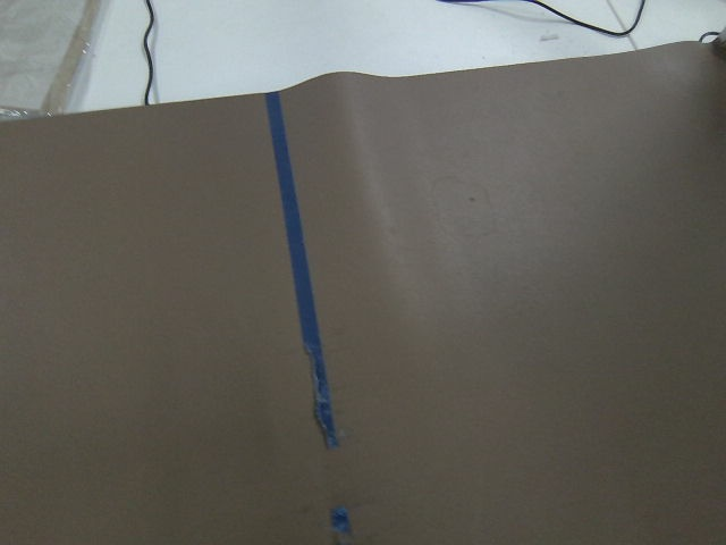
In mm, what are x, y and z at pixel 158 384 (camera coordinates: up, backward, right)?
(-60, -290, -113)

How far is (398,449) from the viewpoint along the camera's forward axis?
0.28m

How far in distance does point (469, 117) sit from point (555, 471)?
0.801ft

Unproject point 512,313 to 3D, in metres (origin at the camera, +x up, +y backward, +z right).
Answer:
(-0.023, -0.318, 0.090)

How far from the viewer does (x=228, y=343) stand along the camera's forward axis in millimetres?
302

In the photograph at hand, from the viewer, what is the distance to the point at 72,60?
1.682ft

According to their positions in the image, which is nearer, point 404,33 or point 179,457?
point 179,457

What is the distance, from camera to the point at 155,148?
35.9 cm

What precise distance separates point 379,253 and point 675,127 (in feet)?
0.81

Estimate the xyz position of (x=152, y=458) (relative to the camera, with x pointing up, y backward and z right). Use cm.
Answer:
(-9.5, -27.3, -10.9)

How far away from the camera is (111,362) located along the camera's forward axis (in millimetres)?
294

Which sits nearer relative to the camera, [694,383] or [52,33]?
[694,383]

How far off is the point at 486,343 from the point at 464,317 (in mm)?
20

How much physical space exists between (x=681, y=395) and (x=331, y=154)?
26.1 cm

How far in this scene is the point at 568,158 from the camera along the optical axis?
0.37 metres

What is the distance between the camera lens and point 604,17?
59.4cm

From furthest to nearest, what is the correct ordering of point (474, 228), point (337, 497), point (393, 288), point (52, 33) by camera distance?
point (52, 33), point (474, 228), point (393, 288), point (337, 497)

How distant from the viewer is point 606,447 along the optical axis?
287mm

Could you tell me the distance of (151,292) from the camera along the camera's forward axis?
31.3 cm

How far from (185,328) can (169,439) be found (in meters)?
0.06

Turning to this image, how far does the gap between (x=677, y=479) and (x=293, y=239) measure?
256 millimetres

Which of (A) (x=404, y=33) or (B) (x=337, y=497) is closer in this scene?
(B) (x=337, y=497)

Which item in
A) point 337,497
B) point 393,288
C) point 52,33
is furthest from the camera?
point 52,33
